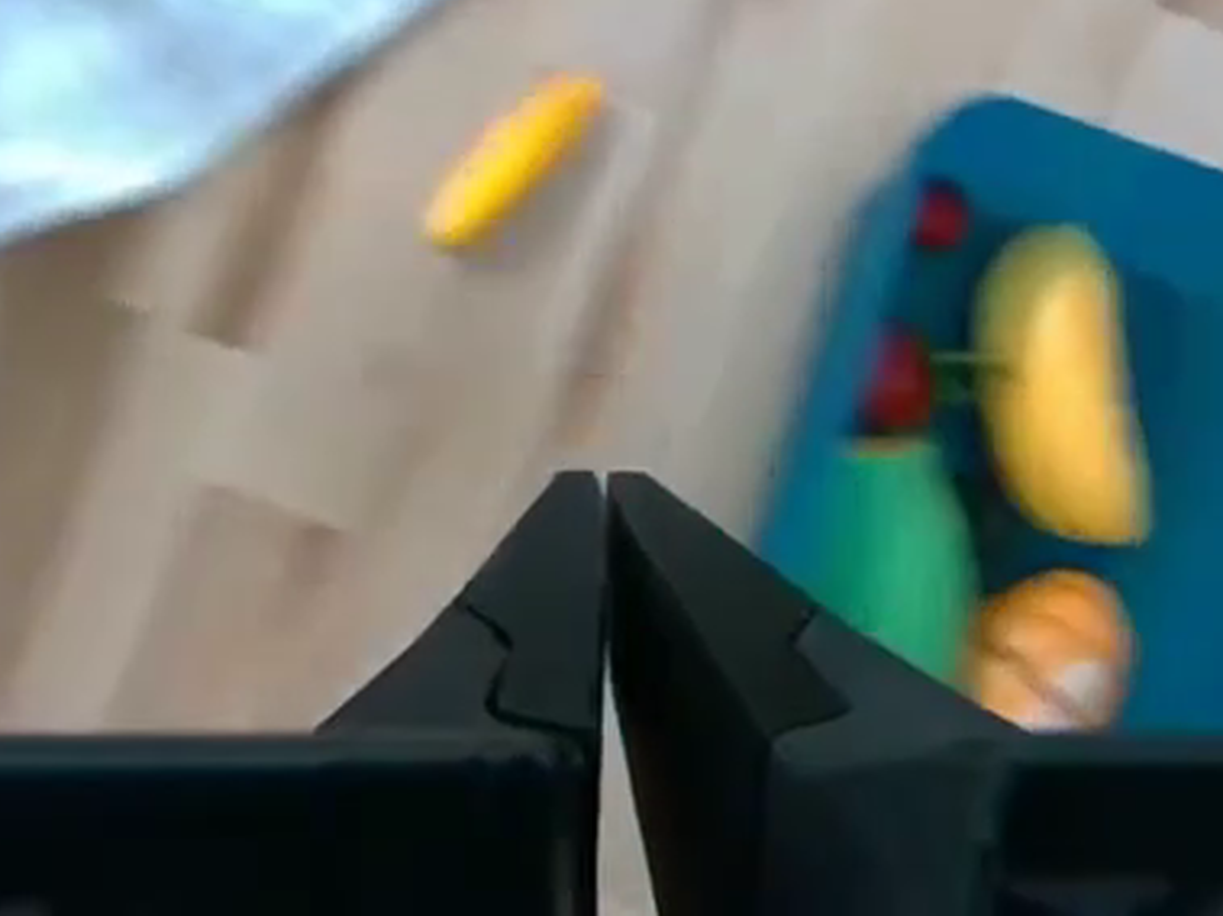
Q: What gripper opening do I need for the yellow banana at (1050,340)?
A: The yellow banana at (1050,340): about 3.9 cm.
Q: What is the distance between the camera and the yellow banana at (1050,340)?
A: The camera is 28.8 cm from the yellow banana at (1050,340).
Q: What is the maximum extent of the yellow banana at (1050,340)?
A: close to 8.9 cm
